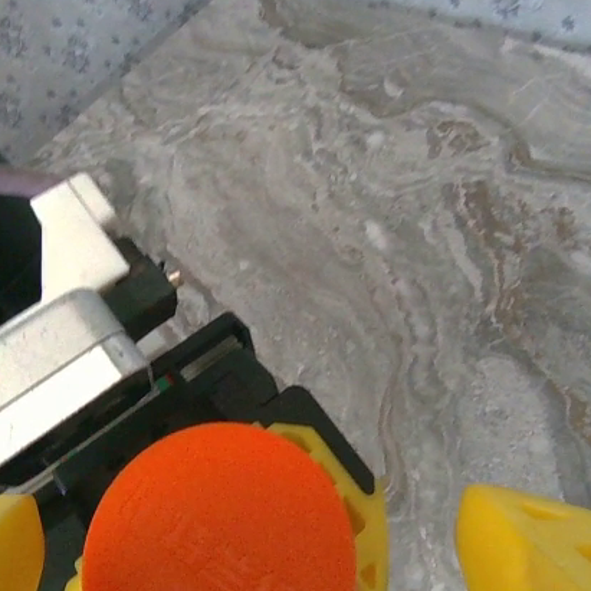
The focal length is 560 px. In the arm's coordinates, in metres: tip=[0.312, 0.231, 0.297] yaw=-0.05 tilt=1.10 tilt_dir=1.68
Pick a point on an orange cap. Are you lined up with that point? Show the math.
Orange cap: pixel (219, 547)
Where the gripper would land if lowered straight down: (257, 524)
Error right in the picture ~ -0.006 m
Error up in the picture ~ -0.003 m
Picture right, in the arm's axes = (cos(yaw), sin(yaw)) = (cos(-0.05), sin(-0.05)) = (0.999, -0.050)
Picture up, in the arm's axes = (-sin(yaw), cos(yaw)) = (0.050, 0.999)
Move = error right * picture right + error up * picture up = -0.006 * (0.999, -0.050) + (-0.003) * (0.050, 0.999) = (-0.006, -0.003) m
Goal = tip + move = (0.312, 0.231) + (-0.006, -0.003) = (0.306, 0.228) m
Distance to move = sqrt((-0.006)**2 + (-0.003)**2) = 0.007 m
Lined up (within 0.02 m)? 0.007 < 0.02, so yes
